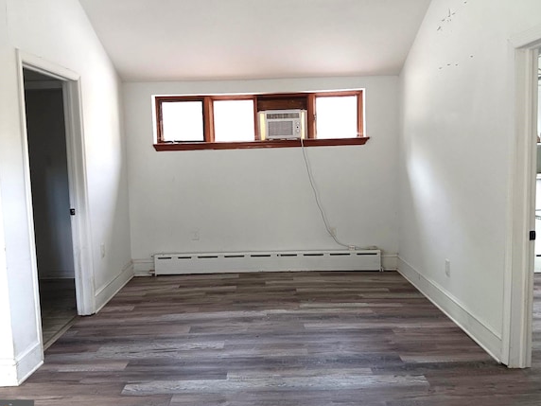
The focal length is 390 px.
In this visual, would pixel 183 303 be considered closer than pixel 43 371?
No

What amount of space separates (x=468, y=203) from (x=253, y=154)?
235 centimetres

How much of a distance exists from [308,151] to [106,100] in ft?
7.18

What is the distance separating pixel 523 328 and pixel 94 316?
317 cm

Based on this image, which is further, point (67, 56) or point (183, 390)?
point (67, 56)

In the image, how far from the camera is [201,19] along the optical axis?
3482 mm

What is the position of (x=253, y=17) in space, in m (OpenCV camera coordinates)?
(-0.15, -1.66, 3.48)

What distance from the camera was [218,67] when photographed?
4.12 m

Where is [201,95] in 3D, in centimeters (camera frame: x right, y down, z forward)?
(-78, -123, 444)

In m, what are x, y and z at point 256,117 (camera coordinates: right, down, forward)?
(-0.16, -0.98, 4.51)

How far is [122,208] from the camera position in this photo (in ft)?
14.0

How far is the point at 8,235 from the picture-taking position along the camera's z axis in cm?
226

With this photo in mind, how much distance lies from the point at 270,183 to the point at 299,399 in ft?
8.86

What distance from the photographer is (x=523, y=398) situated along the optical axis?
6.96ft

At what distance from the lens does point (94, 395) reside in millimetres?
2194

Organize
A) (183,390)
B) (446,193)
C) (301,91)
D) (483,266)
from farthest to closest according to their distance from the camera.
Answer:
(301,91) → (446,193) → (483,266) → (183,390)

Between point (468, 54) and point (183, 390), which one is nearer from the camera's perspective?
point (183, 390)

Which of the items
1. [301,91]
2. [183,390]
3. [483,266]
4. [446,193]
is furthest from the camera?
[301,91]

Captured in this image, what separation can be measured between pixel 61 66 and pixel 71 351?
2072mm

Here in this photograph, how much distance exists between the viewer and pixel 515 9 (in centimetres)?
224

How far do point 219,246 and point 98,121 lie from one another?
188 centimetres

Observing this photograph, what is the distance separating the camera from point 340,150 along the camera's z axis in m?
4.45

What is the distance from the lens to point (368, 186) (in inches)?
177
